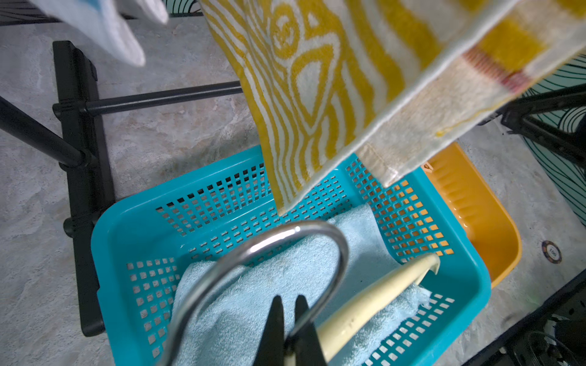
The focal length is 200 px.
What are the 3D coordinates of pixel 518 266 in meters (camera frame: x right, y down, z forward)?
(0.421, 0.136, 0.376)

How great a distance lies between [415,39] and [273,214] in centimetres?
27.2

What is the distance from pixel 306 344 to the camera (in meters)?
0.07

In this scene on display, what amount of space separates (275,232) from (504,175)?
603 millimetres

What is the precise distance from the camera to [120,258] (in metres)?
0.19

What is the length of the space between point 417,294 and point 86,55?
23.66 inches

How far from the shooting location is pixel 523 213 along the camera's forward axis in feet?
1.37

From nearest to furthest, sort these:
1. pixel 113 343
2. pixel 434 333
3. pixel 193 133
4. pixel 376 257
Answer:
pixel 113 343 → pixel 434 333 → pixel 376 257 → pixel 193 133

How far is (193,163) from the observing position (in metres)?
0.32

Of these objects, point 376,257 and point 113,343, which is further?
point 376,257

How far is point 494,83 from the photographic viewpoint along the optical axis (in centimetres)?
7.0

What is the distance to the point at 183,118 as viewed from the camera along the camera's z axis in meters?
0.34

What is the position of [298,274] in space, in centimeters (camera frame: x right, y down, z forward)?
(1.2, 10.7, 26.8)

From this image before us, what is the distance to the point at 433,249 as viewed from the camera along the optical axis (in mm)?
272

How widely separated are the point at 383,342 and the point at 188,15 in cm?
62.1

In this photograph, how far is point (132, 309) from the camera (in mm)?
175

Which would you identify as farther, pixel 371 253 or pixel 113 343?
pixel 371 253

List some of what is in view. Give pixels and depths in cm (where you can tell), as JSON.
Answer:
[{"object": "pale-blue terry towel", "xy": [359, 228], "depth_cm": 29.8}, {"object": "cream hanger", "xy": [374, 301]}]
